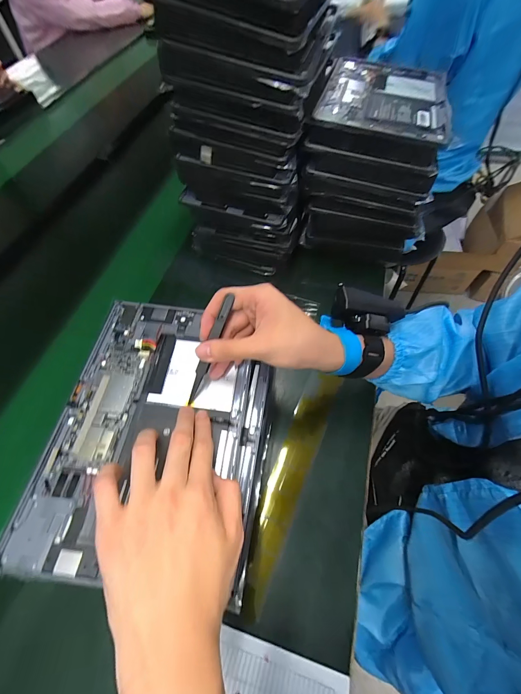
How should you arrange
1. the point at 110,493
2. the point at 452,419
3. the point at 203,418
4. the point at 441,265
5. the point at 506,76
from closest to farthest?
the point at 110,493, the point at 203,418, the point at 452,419, the point at 506,76, the point at 441,265

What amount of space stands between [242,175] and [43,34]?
6.078 ft

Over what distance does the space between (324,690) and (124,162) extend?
106.8 centimetres

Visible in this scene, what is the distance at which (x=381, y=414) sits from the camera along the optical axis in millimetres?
563

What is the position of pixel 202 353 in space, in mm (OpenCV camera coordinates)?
(-53, 6, 273)

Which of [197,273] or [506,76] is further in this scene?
[506,76]

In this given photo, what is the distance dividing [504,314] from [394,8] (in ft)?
3.05

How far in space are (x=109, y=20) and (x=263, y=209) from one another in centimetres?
158.4

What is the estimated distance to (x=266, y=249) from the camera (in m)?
0.50

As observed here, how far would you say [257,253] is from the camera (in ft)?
1.69

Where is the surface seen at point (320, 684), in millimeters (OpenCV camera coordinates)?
(59, 329, 290)

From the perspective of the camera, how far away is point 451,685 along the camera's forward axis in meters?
0.24

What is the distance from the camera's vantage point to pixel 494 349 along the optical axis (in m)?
0.32

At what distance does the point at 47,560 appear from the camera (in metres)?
0.22

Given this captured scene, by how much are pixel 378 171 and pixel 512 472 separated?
360 millimetres

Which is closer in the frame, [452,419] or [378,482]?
[452,419]

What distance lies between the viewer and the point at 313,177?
16.22 inches

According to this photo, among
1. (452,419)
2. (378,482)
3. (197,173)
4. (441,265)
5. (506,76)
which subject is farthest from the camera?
(441,265)

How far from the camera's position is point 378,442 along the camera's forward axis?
20.77 inches

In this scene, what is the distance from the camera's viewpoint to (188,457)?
0.22 m

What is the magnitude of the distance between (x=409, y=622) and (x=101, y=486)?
1.453 ft

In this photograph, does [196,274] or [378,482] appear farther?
[196,274]

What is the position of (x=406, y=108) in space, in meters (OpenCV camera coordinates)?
(0.198, -0.324, 0.404)
